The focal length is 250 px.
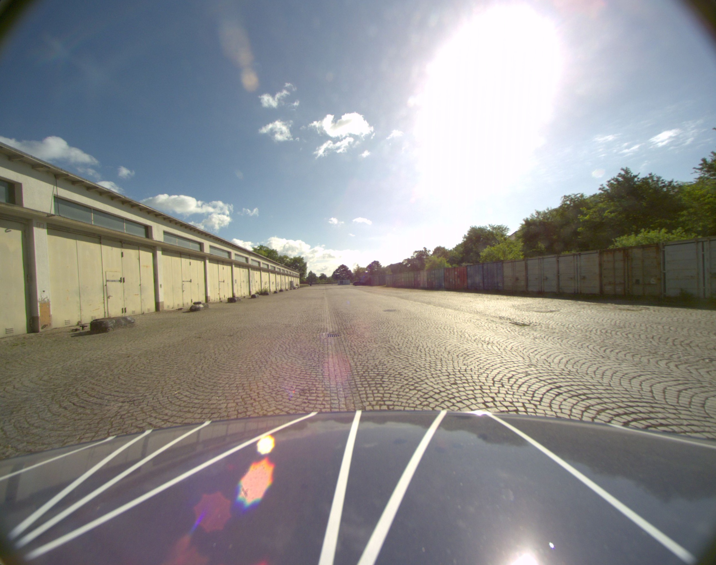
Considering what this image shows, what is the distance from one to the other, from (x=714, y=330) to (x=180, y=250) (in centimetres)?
2303

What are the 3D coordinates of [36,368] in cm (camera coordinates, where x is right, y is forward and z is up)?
(-662, 514, -171)

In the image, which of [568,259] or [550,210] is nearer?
[568,259]

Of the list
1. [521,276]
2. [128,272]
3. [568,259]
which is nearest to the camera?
[128,272]

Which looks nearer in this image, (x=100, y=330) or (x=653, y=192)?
(x=100, y=330)

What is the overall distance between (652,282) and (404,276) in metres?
34.3

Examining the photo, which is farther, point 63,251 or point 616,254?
point 616,254

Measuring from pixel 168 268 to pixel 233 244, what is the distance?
10138mm

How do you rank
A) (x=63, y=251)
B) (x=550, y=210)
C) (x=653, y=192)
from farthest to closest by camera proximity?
(x=550, y=210) > (x=653, y=192) > (x=63, y=251)

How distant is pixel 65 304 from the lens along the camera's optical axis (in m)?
9.19

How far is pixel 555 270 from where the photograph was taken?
1627 centimetres

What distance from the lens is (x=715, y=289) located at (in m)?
9.67

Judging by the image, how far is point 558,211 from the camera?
37.6 meters

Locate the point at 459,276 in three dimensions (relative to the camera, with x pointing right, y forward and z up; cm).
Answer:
(1087, 2721, 91)

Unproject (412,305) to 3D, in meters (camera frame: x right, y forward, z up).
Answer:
(3.31, 15.61, -1.26)

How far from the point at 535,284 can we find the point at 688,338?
12.8 metres

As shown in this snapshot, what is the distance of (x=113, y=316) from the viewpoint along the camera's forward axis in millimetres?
11280

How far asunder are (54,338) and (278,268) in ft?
149

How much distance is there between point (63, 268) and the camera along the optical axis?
9.21 m

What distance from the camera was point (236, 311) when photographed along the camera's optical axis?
1513 cm

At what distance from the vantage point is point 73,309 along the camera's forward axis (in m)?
9.49

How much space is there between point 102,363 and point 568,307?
52.7 ft

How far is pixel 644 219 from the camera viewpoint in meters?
25.6
